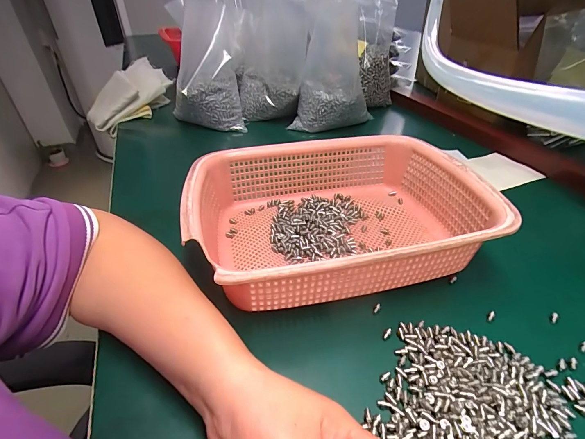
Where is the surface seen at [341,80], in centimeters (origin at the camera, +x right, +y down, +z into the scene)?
(9.2, -26.2, 61.4)

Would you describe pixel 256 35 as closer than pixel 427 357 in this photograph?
No

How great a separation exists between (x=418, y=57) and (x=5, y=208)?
0.88m

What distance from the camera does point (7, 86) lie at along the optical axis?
1955 millimetres

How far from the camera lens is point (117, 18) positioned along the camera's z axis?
190.2 cm

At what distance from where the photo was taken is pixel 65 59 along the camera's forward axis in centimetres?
212.3

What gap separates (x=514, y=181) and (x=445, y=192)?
18.2cm

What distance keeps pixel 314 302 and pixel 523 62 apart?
550 mm

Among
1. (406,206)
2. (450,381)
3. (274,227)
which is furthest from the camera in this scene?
(406,206)

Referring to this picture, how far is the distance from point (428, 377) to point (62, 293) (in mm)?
284

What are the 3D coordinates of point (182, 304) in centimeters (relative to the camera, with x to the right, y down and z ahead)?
(-8.0, 6.2, 23.7)

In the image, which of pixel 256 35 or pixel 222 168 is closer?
pixel 222 168

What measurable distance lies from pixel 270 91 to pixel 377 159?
30.7 centimetres

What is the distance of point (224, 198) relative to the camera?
1.345 feet

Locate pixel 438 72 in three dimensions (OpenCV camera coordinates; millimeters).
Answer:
(359, -361, 799)

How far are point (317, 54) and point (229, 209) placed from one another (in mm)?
390

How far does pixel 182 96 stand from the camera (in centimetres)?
61.5

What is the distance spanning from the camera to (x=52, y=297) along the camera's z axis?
0.786 feet

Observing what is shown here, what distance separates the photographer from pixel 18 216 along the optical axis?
23.5 cm

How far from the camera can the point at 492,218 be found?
303mm

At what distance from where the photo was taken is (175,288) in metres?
0.25

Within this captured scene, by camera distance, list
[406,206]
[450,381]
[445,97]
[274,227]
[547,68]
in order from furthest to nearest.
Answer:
[445,97]
[547,68]
[406,206]
[274,227]
[450,381]

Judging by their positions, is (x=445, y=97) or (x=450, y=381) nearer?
(x=450, y=381)
